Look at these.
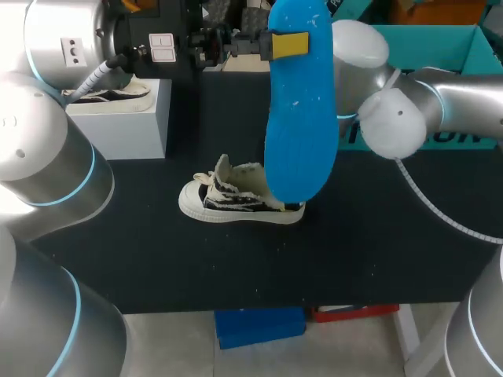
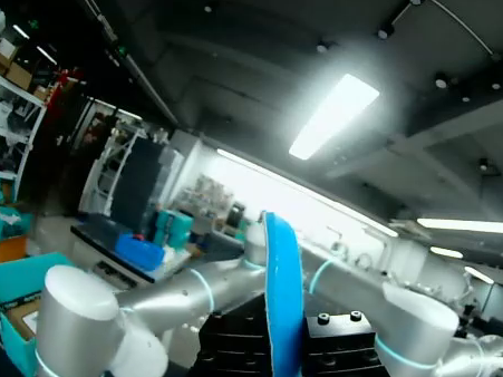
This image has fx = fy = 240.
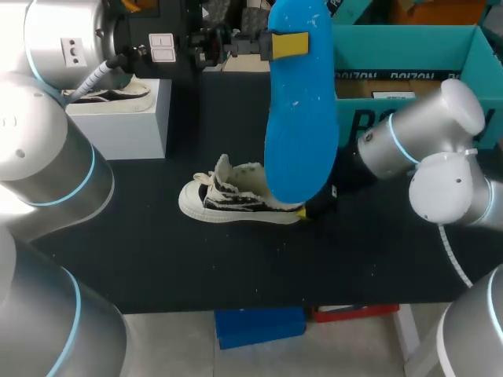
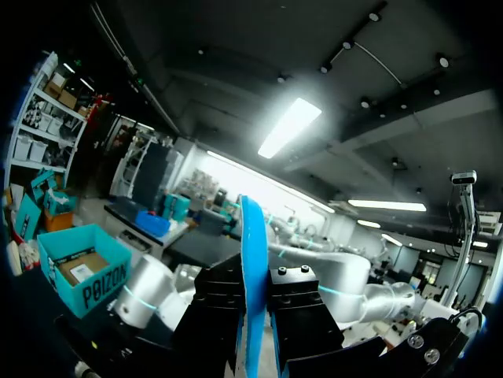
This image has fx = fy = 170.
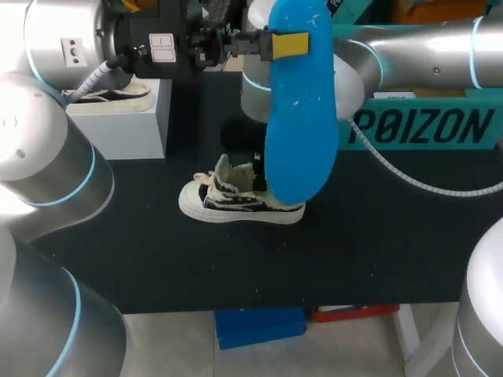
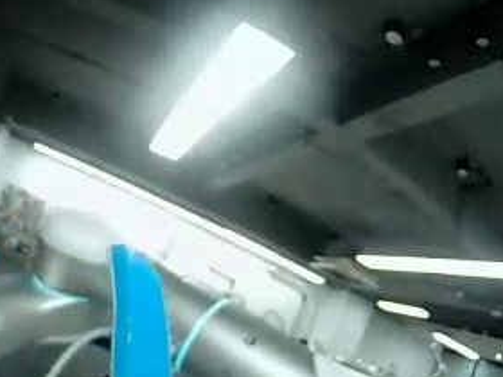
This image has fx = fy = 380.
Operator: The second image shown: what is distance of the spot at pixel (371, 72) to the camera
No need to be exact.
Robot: 2.2 meters
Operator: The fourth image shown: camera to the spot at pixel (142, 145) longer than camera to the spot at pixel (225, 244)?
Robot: Yes
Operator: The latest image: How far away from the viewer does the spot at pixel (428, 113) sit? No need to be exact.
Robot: 2.2 meters
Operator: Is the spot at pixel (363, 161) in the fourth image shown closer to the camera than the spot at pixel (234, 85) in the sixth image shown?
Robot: No
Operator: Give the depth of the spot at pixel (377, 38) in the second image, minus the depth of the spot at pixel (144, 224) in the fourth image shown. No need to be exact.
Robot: 0.4 meters
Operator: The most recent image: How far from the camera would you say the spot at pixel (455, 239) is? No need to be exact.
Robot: 3.8 meters
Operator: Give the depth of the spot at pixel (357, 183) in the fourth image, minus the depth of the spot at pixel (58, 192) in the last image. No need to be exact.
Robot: -0.9 meters
